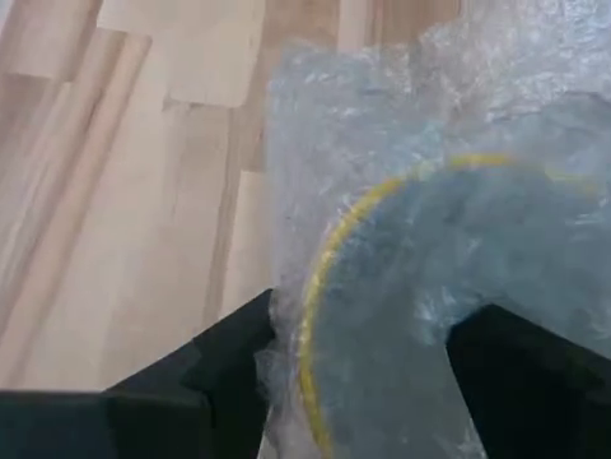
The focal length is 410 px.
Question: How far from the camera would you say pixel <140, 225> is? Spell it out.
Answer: nineteen centimetres

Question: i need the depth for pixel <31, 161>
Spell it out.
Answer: twenty centimetres

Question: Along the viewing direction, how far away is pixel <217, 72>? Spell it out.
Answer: twenty-three centimetres

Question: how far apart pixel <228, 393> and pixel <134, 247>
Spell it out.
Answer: fourteen centimetres

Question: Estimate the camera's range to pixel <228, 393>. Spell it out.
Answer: six centimetres

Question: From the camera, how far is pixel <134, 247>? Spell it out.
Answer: nineteen centimetres

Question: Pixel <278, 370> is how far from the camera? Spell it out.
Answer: nine centimetres

